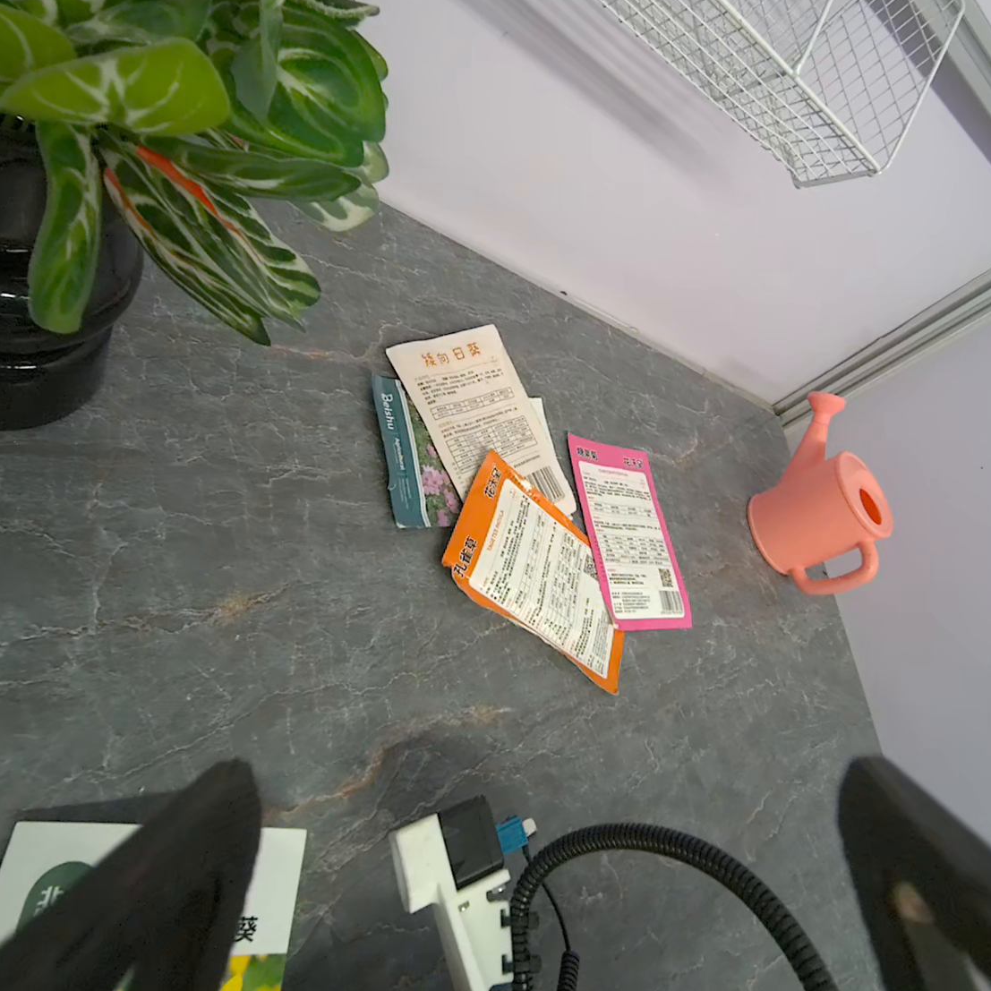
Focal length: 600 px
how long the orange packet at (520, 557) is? approximately 17.5 cm
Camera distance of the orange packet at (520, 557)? approximately 45.9 cm
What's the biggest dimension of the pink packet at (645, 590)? approximately 16.9 cm
